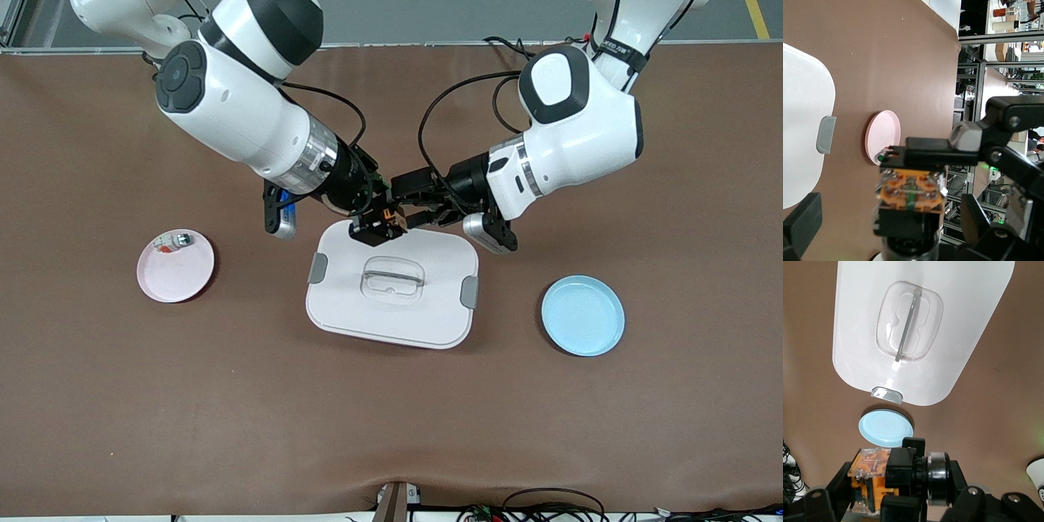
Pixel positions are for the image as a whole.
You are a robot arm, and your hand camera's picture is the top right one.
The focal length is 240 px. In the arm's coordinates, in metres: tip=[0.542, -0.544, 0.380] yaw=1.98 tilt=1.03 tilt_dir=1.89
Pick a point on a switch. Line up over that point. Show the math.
Switch: at (911, 191)
Going straight down, the gripper lands at: (890, 206)
Offset right in the picture ≈ 0.001 m
Offset up in the picture ≈ 0.015 m
Picture right, in the arm's axes = (cos(yaw), sin(yaw)) = (cos(1.98), sin(1.98)) = (-0.398, 0.917)
Picture up, in the arm's axes = (-sin(yaw), cos(yaw)) = (-0.917, -0.398)
Move = offset right * picture right + offset up * picture up = 0.001 * (-0.398, 0.917) + 0.015 * (-0.917, -0.398) = (-0.014, -0.005) m
New position = tip + move = (0.542, -0.544) + (-0.014, -0.005) = (0.528, -0.549) m
Length of the move = sqrt((-0.014)^2 + (-0.005)^2) = 0.015 m
Lined up before the move (within 0.02 m)? 0.015 < 0.02, so yes
